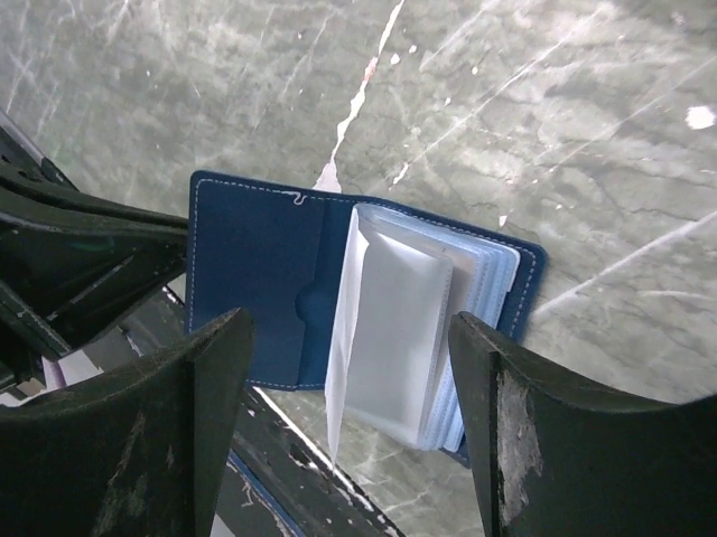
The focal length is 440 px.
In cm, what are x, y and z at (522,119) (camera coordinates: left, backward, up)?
(-5.8, -16.2, 5.4)

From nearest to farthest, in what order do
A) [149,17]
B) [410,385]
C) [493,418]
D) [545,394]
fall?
[545,394]
[493,418]
[410,385]
[149,17]

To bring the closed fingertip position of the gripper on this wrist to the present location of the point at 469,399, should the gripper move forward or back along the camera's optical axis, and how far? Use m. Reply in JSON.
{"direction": "back", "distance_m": 0.031}

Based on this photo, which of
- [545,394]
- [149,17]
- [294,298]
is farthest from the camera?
[149,17]

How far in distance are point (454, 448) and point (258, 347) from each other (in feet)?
0.33

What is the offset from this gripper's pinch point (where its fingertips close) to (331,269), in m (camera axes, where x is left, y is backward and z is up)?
(0.013, -0.050, 0.015)

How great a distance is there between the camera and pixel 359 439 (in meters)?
0.23

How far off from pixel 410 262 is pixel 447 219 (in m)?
0.03

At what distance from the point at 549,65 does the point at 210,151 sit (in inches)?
7.28

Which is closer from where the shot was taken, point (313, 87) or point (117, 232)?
point (117, 232)

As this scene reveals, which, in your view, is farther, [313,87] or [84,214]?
[313,87]

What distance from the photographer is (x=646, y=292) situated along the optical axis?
15.0 cm

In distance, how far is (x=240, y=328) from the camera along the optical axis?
0.14m

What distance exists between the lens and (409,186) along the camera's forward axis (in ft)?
0.63

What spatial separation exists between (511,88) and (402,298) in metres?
0.09

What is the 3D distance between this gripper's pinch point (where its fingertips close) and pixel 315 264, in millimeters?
55

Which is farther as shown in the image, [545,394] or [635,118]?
[635,118]

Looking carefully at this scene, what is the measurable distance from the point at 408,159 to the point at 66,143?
0.982ft

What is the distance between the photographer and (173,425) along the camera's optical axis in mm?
89

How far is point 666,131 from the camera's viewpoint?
5.51 inches

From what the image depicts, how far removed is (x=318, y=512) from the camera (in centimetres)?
25.8

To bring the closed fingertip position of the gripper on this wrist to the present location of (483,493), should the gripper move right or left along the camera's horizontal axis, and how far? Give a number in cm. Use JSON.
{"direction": "right", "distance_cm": 3.2}

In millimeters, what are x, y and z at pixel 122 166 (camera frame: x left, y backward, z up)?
(170, -304, 69)

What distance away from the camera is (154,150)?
0.927 ft

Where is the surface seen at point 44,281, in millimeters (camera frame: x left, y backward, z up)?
(135, -182, -7)

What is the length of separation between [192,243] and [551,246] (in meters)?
0.15

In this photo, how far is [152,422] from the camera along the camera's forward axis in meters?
0.08
